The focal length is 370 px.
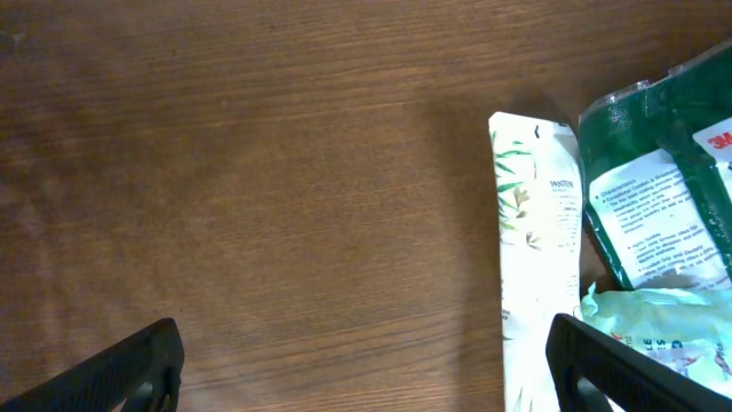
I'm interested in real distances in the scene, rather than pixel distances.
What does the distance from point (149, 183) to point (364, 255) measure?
5.83 inches

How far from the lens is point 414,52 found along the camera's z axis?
0.242 metres

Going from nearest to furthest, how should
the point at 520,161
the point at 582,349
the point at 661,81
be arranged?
the point at 582,349
the point at 520,161
the point at 661,81

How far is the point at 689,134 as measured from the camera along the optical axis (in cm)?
22.0

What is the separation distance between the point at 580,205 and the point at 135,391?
221mm

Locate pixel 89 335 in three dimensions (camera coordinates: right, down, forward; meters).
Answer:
(-0.179, 0.084, 0.237)

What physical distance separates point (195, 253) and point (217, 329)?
50 millimetres

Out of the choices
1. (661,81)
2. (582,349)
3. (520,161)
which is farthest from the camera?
(661,81)

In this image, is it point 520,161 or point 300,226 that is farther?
point 300,226

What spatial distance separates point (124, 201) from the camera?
0.791 ft

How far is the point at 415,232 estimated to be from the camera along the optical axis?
236mm

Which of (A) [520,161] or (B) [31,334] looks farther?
(B) [31,334]

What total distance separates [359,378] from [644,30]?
290 mm

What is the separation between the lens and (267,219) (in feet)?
0.783

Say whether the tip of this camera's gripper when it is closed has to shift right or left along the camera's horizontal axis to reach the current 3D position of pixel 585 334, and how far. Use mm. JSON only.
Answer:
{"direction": "right", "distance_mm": 50}

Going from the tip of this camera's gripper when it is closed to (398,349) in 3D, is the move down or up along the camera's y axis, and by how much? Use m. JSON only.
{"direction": "down", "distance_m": 0.056}

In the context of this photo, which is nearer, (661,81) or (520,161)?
(520,161)

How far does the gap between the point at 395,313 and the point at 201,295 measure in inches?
4.89

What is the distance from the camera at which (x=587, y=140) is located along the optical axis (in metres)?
0.224

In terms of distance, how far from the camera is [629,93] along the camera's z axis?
0.734 ft

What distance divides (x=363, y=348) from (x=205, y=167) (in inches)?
6.07

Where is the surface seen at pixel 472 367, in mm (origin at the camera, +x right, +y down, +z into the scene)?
(66, 101, 232)

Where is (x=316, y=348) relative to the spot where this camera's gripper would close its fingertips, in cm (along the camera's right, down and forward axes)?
(-3.1, 5.6, 13.9)

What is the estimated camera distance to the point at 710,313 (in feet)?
0.647

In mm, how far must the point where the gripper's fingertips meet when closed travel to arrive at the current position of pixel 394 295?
143

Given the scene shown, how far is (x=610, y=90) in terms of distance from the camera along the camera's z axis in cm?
23.9

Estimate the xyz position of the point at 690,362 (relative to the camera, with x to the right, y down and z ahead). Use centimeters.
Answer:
(16.5, 8.0, 18.8)
